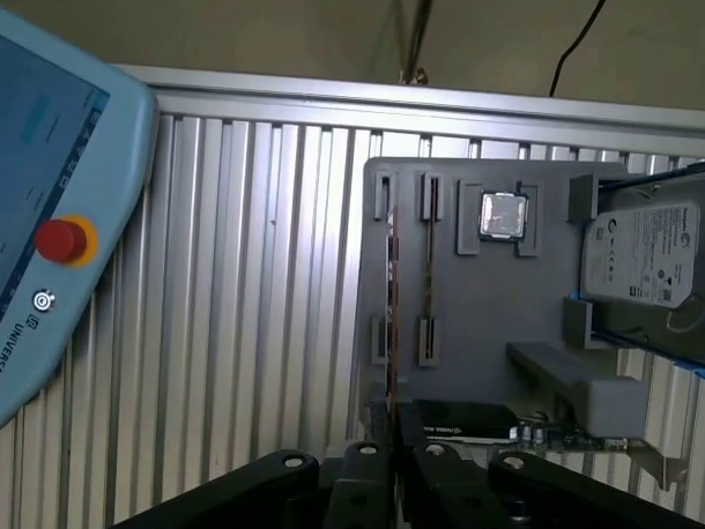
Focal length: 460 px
### What's the depth to the square processor chip? It may not be in the frame, in which case answer 'absent'.
The range from the camera to the square processor chip is 0.344 m.

### Can you measure the spot at pixel (64, 157) to the spot at pixel (439, 394)?
A string stretched from the spot at pixel (64, 157) to the spot at pixel (439, 394) would measure 0.332 m.

### Find the silver hard drive and give the pixel. It may not be in the frame, in which case answer 'absent'.
(639, 256)

### how far between the spot at pixel (82, 399) and the spot at pixel (580, 397)
Measured in 3D, the distance from the spot at pixel (82, 399) to the spot at pixel (580, 397) is 0.371 m.

